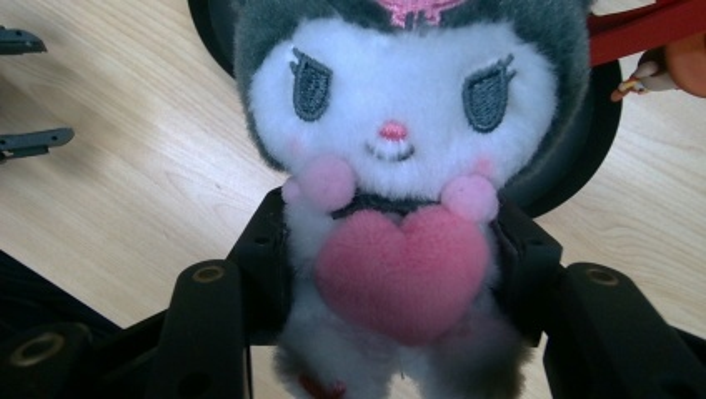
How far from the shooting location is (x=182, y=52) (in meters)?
0.265

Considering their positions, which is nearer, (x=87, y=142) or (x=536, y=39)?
(x=536, y=39)

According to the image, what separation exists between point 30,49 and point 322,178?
0.289 metres

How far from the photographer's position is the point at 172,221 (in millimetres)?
288

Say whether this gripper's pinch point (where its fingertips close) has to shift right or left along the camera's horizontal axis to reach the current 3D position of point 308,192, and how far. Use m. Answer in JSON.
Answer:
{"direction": "left", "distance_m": 0.018}

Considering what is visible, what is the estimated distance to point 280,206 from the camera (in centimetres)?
9.1

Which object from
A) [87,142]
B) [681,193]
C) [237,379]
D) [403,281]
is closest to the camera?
[237,379]

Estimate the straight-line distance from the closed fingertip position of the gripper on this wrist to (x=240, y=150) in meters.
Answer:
0.191

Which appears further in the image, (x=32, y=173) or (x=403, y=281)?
(x=32, y=173)

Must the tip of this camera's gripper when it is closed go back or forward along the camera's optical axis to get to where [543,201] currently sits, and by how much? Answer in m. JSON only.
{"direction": "forward", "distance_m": 0.130}

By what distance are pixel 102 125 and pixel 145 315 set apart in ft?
0.517

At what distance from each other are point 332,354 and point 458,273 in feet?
0.100

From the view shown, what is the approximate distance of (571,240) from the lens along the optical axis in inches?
10.27

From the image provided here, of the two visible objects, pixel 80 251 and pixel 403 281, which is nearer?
pixel 403 281

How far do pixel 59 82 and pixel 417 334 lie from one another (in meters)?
0.338

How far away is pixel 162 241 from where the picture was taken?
29.1 centimetres

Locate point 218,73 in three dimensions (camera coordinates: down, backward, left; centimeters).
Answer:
(-9.2, -26.6, 9.8)

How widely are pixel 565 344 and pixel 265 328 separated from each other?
59 millimetres

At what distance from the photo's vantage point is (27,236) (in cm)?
30.2

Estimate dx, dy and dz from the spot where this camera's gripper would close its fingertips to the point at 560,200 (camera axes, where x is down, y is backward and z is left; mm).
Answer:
(-6, -120, -125)

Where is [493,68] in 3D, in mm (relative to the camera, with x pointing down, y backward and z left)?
(-24, -68, -27)

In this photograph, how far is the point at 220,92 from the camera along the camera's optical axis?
26.8 centimetres

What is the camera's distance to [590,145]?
0.781 ft

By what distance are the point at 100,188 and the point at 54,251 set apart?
2.87 inches

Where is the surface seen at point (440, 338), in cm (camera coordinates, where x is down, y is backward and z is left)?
(2.8, -7.3, -1.8)

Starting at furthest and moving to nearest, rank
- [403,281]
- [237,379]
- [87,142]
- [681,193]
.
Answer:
[87,142]
[681,193]
[403,281]
[237,379]

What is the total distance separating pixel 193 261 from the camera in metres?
0.291
